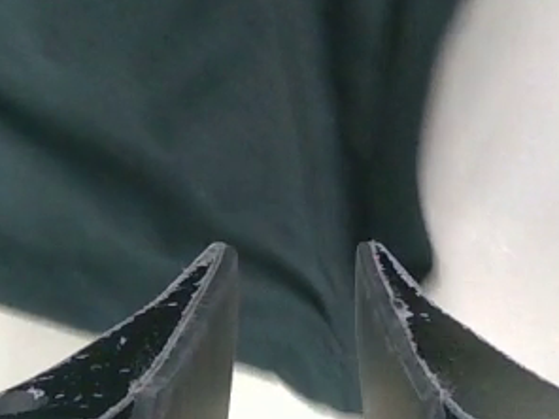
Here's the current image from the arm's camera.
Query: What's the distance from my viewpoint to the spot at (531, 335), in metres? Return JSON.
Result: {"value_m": 0.219}
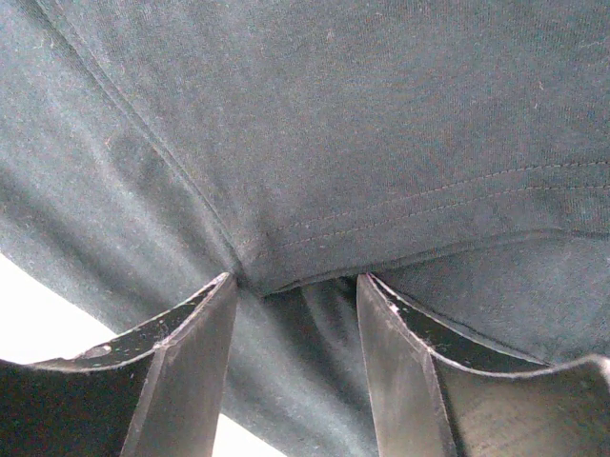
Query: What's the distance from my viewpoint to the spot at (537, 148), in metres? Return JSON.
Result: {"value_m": 0.120}
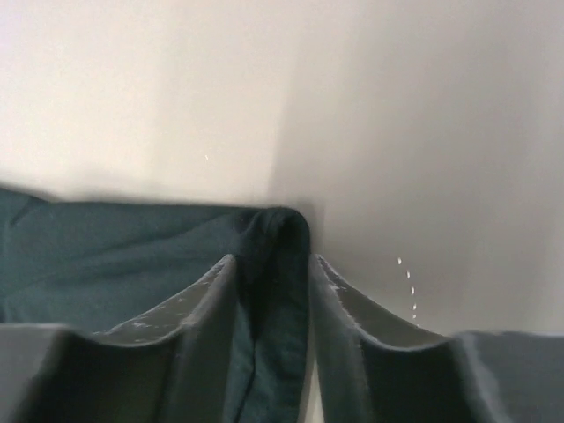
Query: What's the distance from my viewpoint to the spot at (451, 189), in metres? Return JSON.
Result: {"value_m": 0.126}
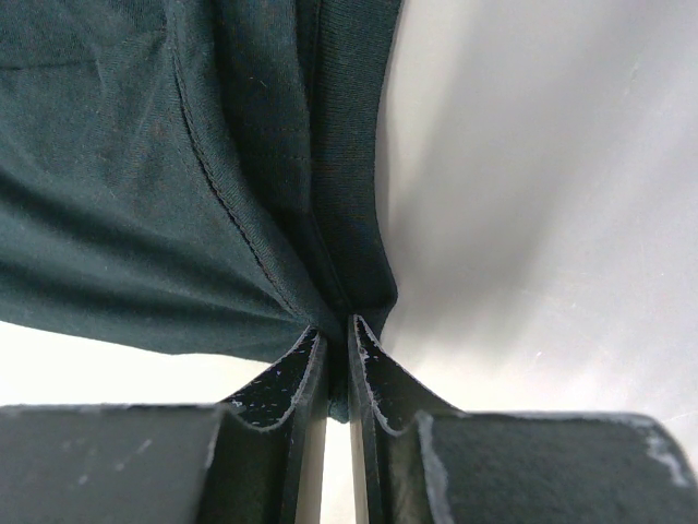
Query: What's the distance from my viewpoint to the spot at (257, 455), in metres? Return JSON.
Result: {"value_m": 0.045}
